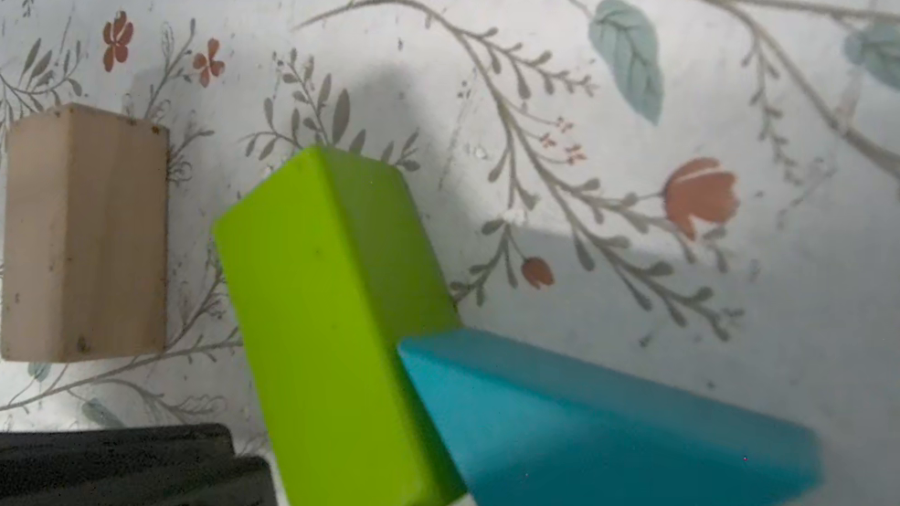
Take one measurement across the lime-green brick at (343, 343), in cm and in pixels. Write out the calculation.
Actual size ≈ 3.8 cm
Opposite edges: (252, 371), (455, 311)
Apparent size = √((455 − 252)² + (371 − 311)²) = 212 px
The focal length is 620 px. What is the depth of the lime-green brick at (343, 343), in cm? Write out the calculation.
Depth = focal length × actual size ÷ apparent size = 620 × 3.8 ÷ 212 = 11.1 cm
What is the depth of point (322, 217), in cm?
10.6
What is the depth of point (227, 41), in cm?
16.6
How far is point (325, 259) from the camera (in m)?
0.10
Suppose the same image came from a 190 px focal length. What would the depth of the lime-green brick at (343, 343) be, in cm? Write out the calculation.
Depth = focal length × actual size ÷ apparent size = 190 × 3.8 ÷ 212 = 3.4 cm
